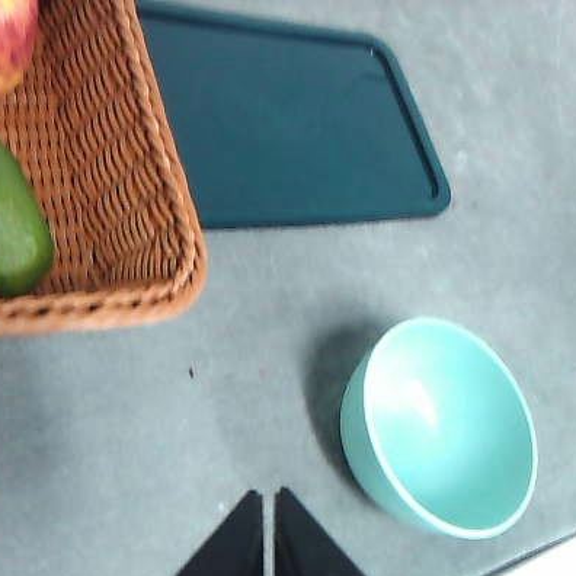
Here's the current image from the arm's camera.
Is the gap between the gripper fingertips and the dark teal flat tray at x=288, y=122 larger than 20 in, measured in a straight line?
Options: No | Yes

No

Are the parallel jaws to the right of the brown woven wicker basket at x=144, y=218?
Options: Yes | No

Yes

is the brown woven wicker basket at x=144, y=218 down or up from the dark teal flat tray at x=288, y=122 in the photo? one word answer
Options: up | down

down

